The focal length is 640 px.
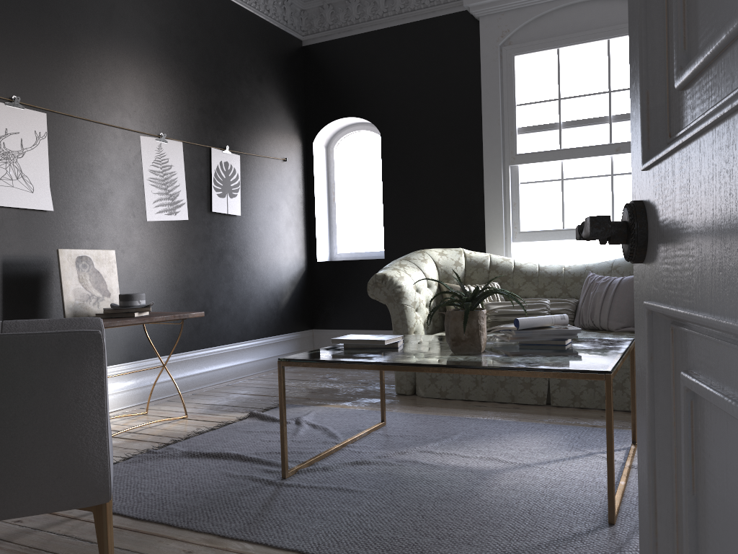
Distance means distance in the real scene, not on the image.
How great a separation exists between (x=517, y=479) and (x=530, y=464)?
0.23 meters

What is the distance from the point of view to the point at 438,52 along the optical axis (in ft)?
20.9

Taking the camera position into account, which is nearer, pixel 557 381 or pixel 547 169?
pixel 557 381

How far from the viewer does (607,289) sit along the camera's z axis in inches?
188

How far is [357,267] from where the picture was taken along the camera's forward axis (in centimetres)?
687

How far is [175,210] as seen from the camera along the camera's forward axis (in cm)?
528

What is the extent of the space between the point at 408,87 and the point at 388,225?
4.63 feet

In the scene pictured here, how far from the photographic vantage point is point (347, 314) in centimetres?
695

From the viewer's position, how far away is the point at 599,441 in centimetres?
342

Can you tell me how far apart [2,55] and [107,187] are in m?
1.06

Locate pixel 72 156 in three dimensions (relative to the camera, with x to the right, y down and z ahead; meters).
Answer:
(-2.04, -0.91, 4.40)

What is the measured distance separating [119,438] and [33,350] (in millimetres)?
2149

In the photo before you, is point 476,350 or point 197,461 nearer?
point 476,350

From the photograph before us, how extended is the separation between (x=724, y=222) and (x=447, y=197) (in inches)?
235

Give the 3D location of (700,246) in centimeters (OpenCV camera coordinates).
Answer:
(29, -4, 57)

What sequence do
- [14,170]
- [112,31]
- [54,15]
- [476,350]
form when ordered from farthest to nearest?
[112,31] → [54,15] → [14,170] → [476,350]

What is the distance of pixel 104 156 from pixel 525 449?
11.6 ft

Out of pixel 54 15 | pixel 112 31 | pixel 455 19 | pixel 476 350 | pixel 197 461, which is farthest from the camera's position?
pixel 455 19

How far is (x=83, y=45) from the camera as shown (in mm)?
4500

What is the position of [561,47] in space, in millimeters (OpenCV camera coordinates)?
(1733, -2171, 5742)

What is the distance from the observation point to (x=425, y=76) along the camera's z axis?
6.44 m

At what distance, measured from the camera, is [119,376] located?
4707 mm
